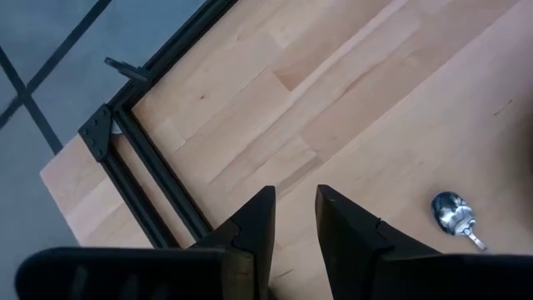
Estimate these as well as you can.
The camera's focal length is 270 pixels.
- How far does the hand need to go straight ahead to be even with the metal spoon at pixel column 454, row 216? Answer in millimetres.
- Looks like 140mm.
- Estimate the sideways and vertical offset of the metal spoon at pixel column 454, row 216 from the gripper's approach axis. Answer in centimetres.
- The gripper should go 18.0cm right and 10.0cm down.
